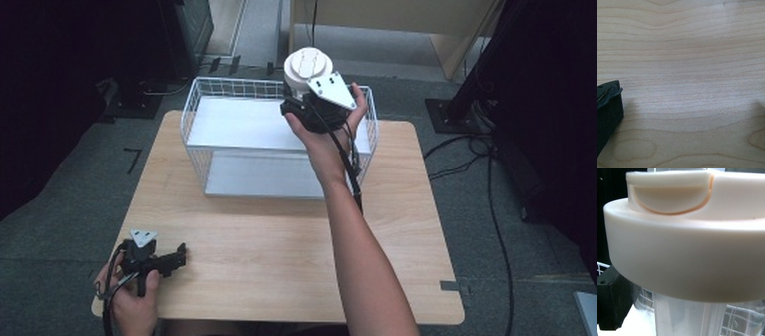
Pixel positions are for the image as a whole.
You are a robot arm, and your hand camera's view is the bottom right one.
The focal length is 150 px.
<question>The point at <612, 323> is how far from the camera?</question>
<answer>3 inches</answer>
<question>Can you tell how far the point at <603, 291> is from the camera?</question>
<answer>3 inches</answer>
<question>The point at <597, 234> is how far from the camera?</question>
<answer>51 inches</answer>
<question>What distance is the point at <605, 195> from the camera at?</question>
<answer>45 inches</answer>
<question>Which is nearer in depth, the point at <597, 286> or the point at <603, 187>?</question>
<answer>the point at <597, 286></answer>
<question>From where this photo was taken, how far away is the point at <619, 178>?</question>
<answer>46 inches</answer>
